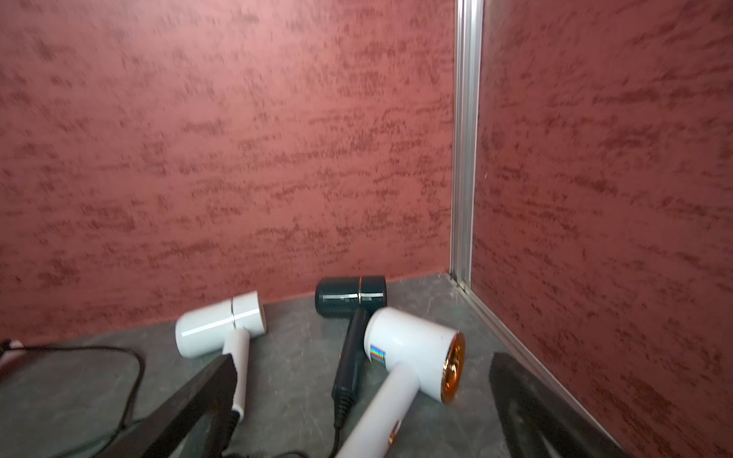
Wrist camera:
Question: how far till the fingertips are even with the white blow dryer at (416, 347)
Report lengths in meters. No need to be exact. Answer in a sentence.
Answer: Looking down the gripper's axis, the fingertips are behind the white blow dryer at (416, 347) by 0.14 m.

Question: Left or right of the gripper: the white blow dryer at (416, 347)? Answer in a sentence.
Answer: The side of the gripper that the white blow dryer at (416, 347) is on is the right.

